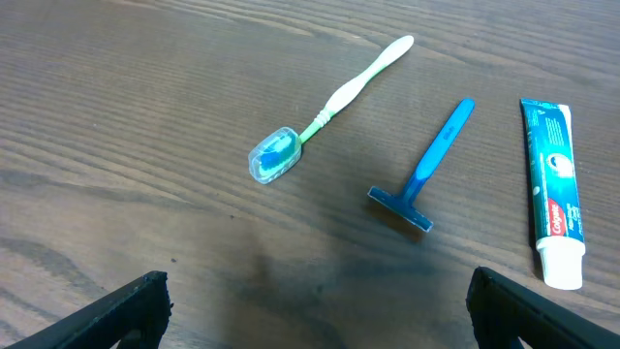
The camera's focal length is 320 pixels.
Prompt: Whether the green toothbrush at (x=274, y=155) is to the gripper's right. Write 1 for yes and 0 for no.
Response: 0

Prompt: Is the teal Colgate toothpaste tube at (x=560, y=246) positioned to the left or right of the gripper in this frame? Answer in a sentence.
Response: With the gripper as reference, the teal Colgate toothpaste tube at (x=560, y=246) sits to the right.

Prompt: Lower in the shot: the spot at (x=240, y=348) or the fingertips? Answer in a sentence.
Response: The spot at (x=240, y=348) is lower in the shot.

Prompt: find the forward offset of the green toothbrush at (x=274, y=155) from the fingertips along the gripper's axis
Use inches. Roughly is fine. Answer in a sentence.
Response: For the fingertips to be even with the green toothbrush at (x=274, y=155), the arm must advance 4 in.

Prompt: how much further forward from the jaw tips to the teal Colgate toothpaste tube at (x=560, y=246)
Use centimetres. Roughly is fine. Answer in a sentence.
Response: The along-axis distance from the fingertips to the teal Colgate toothpaste tube at (x=560, y=246) works out to 6 cm.

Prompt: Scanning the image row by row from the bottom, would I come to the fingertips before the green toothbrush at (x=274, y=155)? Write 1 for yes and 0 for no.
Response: 1.

